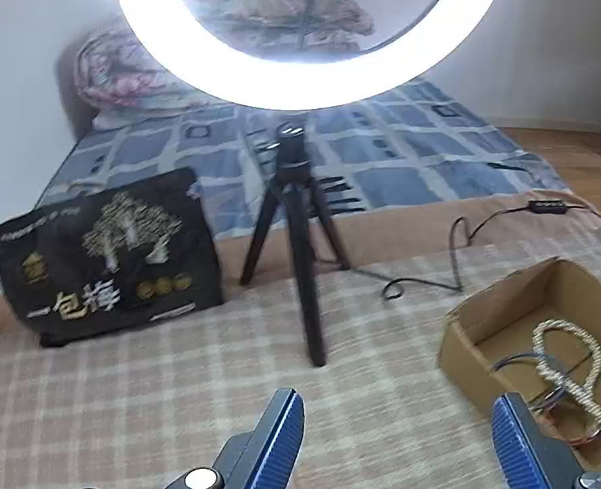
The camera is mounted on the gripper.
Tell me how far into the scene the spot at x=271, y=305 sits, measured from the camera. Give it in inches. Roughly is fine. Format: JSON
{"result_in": 17}
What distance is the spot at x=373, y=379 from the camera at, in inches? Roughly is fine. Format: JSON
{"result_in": 13}
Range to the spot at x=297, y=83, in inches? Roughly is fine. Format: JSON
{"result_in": 11}
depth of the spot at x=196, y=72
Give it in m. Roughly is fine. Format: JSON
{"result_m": 0.26}
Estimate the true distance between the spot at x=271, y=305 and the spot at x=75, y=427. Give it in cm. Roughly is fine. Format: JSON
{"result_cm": 23}
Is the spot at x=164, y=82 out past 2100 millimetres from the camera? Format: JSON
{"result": false}
